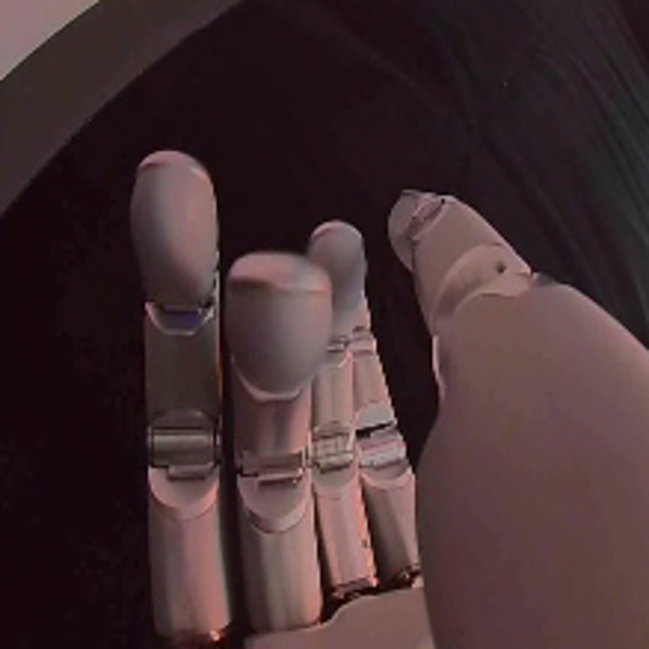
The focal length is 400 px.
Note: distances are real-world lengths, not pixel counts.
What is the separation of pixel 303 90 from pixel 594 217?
0.987 m

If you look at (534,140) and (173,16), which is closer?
(173,16)

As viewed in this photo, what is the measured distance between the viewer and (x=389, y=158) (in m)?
0.773

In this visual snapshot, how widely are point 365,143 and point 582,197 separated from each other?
81.0 cm

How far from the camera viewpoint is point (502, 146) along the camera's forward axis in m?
0.942

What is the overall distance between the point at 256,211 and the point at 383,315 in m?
0.251

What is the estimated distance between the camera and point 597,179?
1159 mm

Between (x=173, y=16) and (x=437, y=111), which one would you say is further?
(x=437, y=111)

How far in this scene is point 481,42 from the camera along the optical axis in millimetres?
1020

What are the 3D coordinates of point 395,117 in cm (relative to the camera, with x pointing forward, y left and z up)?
(80.6, -13.6, 35.7)

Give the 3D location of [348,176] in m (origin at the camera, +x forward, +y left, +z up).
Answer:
(0.723, -0.037, 0.218)

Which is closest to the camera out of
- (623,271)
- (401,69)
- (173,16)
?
(173,16)

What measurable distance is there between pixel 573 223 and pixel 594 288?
0.175 meters

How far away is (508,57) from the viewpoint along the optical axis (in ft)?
3.495

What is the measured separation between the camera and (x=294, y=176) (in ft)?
2.224

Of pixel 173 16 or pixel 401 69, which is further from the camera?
pixel 401 69

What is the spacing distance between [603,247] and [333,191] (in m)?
0.949

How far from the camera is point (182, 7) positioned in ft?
0.901

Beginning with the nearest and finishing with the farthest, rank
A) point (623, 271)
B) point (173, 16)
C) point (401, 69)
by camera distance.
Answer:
point (173, 16), point (401, 69), point (623, 271)

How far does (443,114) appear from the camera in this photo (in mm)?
872

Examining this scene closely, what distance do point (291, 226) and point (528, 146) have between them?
76.8 cm

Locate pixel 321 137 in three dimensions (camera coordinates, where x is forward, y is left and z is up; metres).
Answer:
(0.718, 0.015, 0.274)

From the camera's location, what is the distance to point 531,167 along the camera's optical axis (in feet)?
3.228
